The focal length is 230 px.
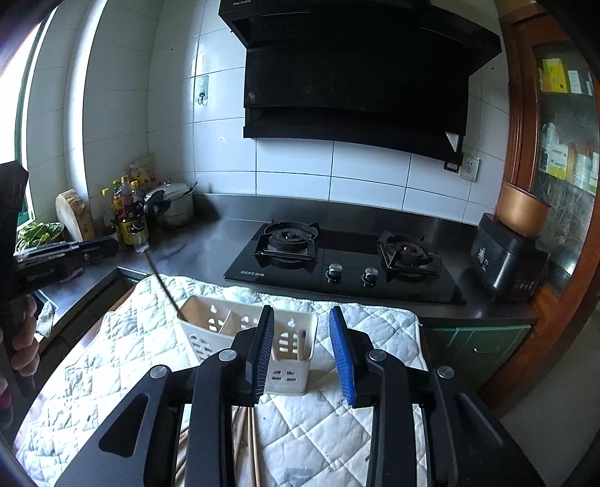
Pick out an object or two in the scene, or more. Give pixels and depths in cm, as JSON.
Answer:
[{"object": "dark thin handle", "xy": [161, 280], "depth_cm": 56.5}]

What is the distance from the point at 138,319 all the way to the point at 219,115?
0.89 metres

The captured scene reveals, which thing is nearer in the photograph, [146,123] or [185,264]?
[185,264]

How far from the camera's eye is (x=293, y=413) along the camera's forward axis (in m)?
0.30

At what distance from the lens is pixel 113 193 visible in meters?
0.75

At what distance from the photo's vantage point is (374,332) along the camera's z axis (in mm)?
454

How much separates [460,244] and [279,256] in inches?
33.68

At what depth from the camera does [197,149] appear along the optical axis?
948 mm

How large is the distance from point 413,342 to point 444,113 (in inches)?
32.07

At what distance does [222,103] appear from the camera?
2.718 feet

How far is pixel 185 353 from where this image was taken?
1.253 feet

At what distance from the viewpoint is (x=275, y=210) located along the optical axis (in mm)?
1011

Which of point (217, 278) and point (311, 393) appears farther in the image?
point (217, 278)

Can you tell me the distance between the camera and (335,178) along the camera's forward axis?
3.044 feet

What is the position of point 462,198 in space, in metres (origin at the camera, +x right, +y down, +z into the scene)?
(0.746, -0.259, 0.842)

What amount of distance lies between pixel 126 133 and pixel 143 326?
0.98 metres

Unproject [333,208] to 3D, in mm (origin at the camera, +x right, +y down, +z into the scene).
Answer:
(148, -199, 963)

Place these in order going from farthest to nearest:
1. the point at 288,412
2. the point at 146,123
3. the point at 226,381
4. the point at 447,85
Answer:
1. the point at 146,123
2. the point at 447,85
3. the point at 288,412
4. the point at 226,381
